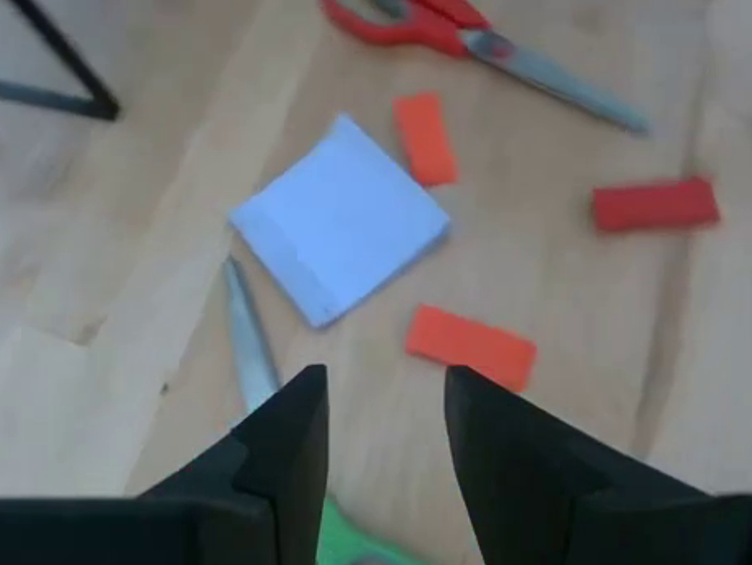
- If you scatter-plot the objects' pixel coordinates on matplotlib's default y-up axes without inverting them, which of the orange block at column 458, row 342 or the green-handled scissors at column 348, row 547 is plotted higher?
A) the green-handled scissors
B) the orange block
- A
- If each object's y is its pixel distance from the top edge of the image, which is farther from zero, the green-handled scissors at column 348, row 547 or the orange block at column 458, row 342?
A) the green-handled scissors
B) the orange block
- A
